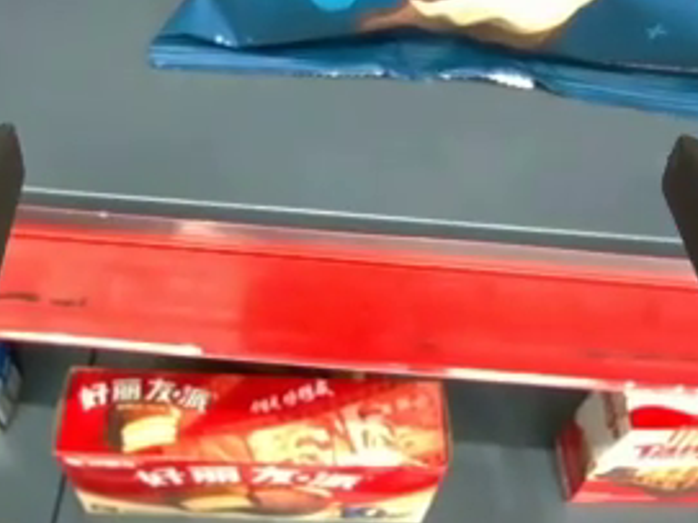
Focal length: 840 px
Is it the point at (191, 477) or the point at (354, 99) that's farther from the camera?
the point at (191, 477)
Give the depth of the point at (385, 194) relative to the camera. Give it in centimetres. Round it.
25 centimeters
Which is the far one, the point at (593, 428) or the point at (650, 246)?
the point at (593, 428)
